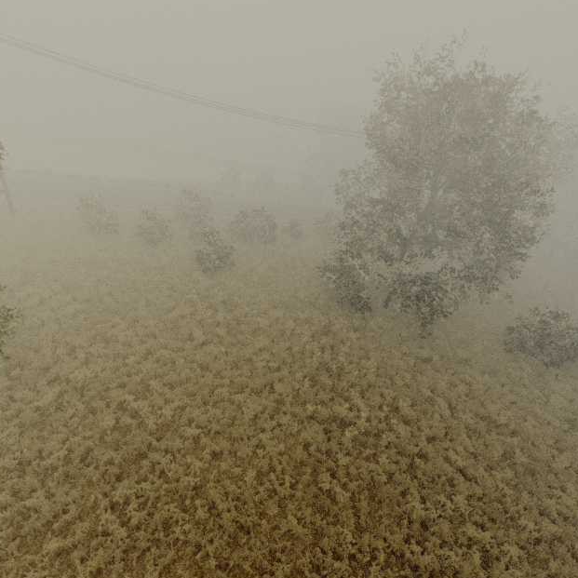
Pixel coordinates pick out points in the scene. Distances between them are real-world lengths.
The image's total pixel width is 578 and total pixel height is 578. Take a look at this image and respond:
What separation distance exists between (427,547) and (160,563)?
781 cm

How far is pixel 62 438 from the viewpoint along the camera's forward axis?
398 inches

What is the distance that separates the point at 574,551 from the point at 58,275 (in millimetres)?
26226

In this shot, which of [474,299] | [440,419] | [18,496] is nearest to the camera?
[18,496]

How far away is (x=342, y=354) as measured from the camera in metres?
15.8

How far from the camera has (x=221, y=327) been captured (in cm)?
1632

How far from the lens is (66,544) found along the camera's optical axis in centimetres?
781

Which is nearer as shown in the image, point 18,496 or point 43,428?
point 18,496

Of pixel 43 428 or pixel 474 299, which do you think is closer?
pixel 43 428

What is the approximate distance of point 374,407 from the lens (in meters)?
13.8

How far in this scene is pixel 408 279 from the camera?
17.8m

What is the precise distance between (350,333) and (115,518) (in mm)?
13072

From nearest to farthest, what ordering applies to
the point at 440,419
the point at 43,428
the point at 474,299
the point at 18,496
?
the point at 18,496
the point at 43,428
the point at 440,419
the point at 474,299

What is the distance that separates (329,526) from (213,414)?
5356 millimetres

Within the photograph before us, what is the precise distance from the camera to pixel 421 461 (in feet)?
36.8

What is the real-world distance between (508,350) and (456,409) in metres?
8.60

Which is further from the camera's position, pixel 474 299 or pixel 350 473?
pixel 474 299

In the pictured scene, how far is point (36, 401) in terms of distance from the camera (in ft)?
35.9

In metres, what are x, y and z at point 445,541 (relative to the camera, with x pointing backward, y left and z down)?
(-9.61, -5.02, 8.09)
